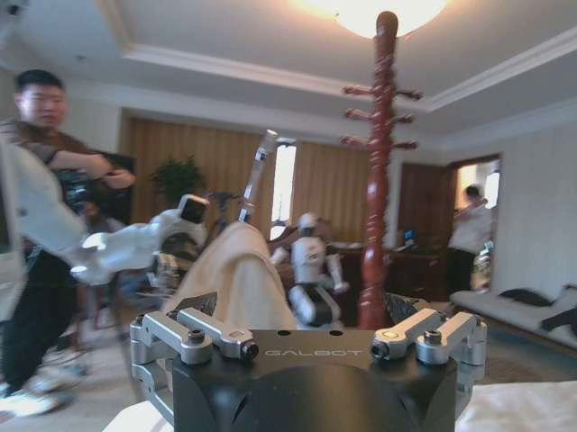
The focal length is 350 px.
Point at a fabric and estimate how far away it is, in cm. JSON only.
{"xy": [471, 234], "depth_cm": 441.8}
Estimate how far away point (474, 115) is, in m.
4.269
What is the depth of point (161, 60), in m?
3.468
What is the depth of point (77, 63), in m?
3.615
